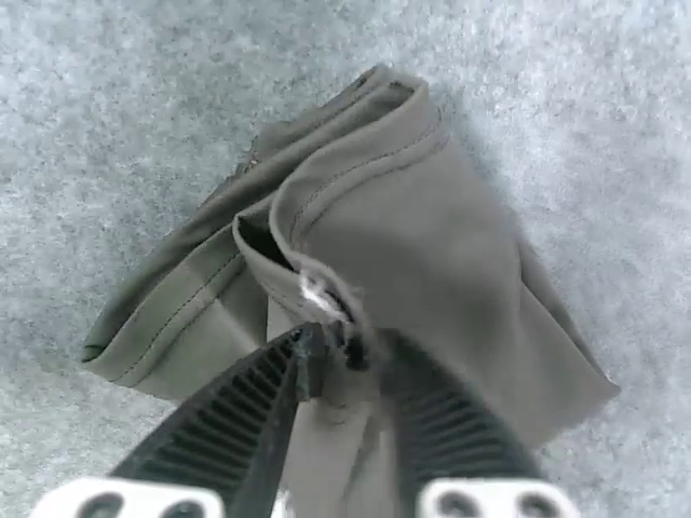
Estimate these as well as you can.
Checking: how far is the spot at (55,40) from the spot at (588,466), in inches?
Around 11.6 inches, point to point.

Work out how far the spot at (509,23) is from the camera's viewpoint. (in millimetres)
It's 183 millimetres away.

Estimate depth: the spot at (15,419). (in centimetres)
The camera is 21.2 centimetres from the spot at (15,419).

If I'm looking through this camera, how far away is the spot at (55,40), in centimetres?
Close to 17.3 centimetres.

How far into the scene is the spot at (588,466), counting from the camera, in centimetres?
Around 24.2 centimetres.

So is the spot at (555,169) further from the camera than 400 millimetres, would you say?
no

